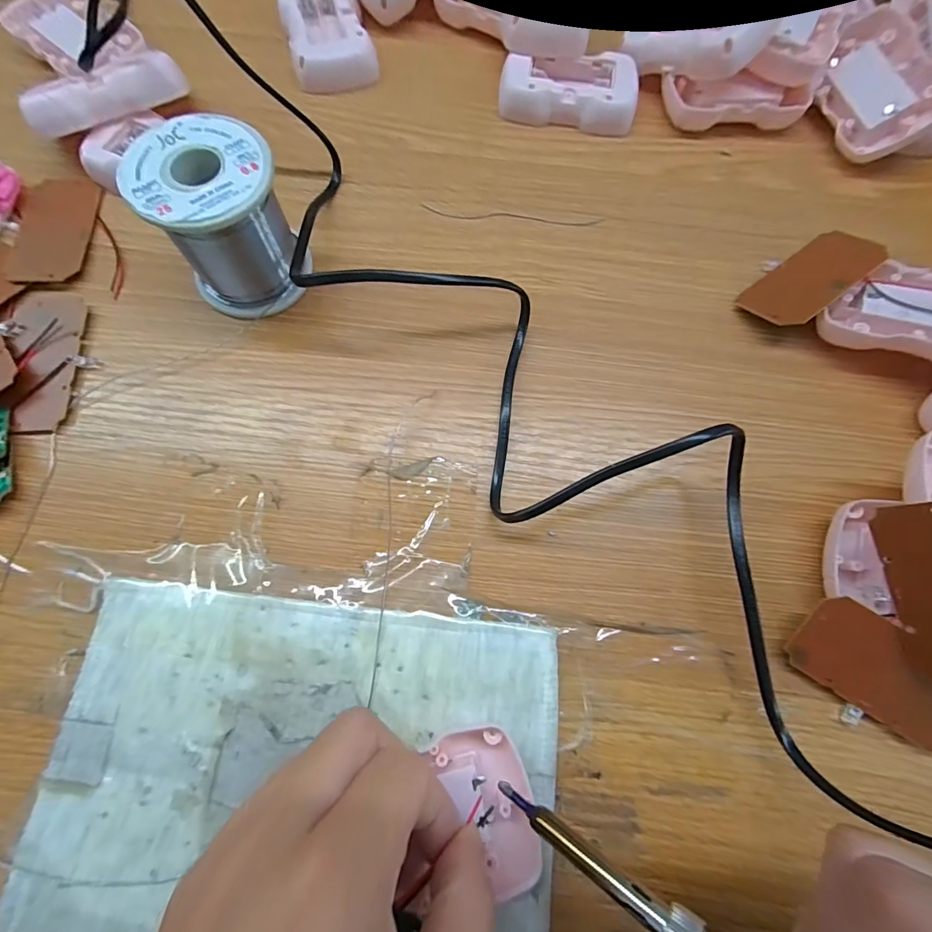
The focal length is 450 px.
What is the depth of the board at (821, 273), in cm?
24.4
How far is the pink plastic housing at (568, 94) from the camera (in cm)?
28.7
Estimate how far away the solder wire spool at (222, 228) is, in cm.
22.1
